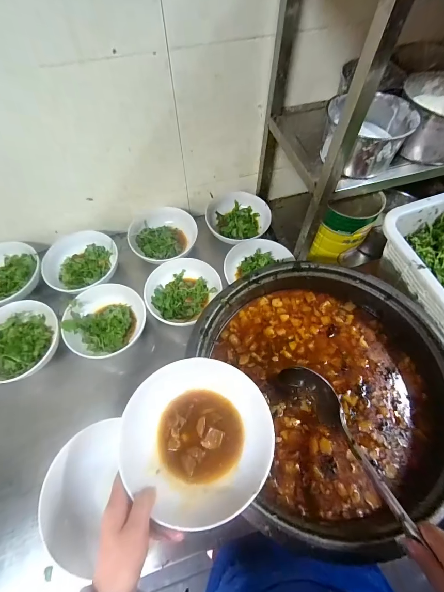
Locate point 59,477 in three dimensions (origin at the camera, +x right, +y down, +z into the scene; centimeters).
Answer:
(-24.3, 27.1, 43.2)

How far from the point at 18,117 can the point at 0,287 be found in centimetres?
40.5

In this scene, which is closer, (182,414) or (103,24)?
(182,414)

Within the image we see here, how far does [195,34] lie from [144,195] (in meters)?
0.355

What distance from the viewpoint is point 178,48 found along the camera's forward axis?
1.703ft

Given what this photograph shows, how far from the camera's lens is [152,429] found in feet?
1.302

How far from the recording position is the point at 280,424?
48.5cm

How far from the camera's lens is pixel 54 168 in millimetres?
645

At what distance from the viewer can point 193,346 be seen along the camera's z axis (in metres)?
0.487

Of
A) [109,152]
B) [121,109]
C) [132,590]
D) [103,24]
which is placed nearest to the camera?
[132,590]

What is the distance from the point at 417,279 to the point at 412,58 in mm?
515

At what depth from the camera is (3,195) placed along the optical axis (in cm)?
67.9

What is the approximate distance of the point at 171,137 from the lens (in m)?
0.656

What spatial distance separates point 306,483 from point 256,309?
1.000 ft

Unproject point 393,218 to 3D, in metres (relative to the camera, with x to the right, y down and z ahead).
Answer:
(0.353, -0.159, 0.594)

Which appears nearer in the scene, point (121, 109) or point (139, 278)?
point (121, 109)

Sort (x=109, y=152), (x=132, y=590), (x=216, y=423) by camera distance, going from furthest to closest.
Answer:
1. (x=109, y=152)
2. (x=216, y=423)
3. (x=132, y=590)

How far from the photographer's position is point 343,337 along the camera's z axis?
22.01 inches

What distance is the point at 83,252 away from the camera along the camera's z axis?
2.544 feet

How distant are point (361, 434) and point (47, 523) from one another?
486 millimetres

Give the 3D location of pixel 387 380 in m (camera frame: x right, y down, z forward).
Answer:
(0.298, 0.151, 0.517)

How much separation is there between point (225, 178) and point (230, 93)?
20.9 cm

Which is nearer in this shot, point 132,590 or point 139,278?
point 132,590
